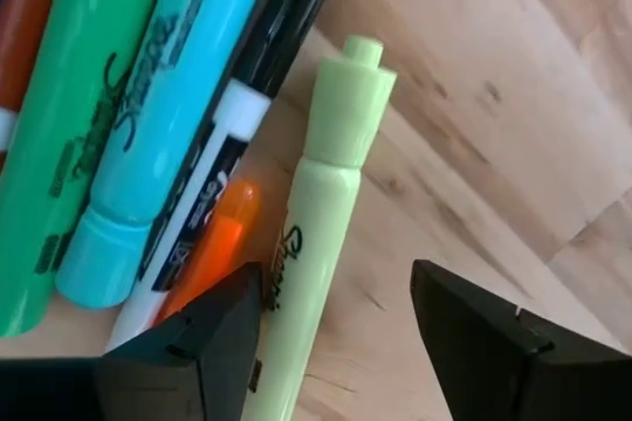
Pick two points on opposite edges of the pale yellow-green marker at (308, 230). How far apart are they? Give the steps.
True size ~ 1.6 cm
Endpoints: (284, 223), (342, 241)
Size in the image = sqrt((342 - 284)**2 + (241 - 223)**2) = 61 px
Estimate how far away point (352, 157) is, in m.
0.09
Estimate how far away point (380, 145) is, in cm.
10.6
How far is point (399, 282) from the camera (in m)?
0.12
